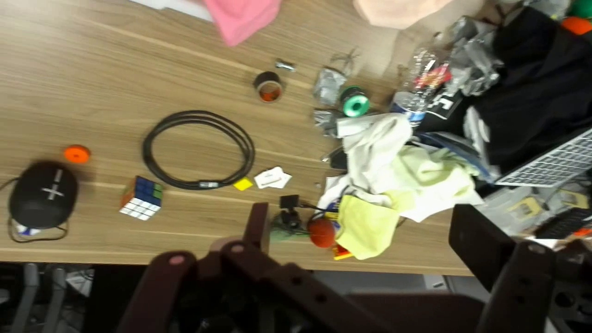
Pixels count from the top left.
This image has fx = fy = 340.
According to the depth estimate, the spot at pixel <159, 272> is 10.1cm from the camera.
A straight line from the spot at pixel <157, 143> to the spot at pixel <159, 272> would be 58.2cm long.
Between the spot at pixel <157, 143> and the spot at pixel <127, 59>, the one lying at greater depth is the spot at pixel <157, 143>.
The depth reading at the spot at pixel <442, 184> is 66.9cm.
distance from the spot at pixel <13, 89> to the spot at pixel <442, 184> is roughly 74.6cm
